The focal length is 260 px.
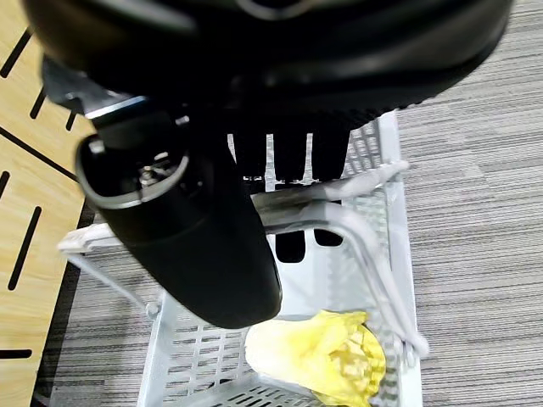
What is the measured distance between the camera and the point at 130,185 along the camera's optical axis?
6.1 centimetres

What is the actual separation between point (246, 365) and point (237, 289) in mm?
293

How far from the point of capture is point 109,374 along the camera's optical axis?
60.5 cm

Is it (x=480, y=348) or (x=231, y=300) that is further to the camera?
(x=480, y=348)

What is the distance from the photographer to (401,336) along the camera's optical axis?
0.529 ft

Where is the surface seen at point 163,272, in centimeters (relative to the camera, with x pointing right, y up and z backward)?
(-3.0, -1.7, -7.1)

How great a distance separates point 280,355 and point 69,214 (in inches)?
27.34

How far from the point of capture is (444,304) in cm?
53.7

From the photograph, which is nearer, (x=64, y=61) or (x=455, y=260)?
(x=64, y=61)

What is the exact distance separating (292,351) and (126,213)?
325mm

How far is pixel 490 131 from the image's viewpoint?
2.290ft

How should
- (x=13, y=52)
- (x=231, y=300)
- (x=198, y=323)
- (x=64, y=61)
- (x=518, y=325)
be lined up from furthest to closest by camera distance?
(x=13, y=52)
(x=518, y=325)
(x=198, y=323)
(x=231, y=300)
(x=64, y=61)

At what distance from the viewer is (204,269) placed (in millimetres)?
73

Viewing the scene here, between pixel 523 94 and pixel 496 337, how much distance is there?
696 millimetres

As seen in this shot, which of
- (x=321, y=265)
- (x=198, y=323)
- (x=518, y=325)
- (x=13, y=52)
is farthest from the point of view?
(x=13, y=52)

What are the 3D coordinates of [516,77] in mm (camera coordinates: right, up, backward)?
(745, 408, -762)

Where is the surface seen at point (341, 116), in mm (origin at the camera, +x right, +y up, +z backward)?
(18, 25, -66)

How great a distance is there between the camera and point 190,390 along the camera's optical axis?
11.29 inches

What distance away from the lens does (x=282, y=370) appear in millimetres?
300

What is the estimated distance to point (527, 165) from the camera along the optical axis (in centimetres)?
63.5

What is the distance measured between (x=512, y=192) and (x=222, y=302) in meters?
0.802

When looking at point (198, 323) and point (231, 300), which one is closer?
point (231, 300)

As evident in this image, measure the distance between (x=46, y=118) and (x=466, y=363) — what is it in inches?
44.45
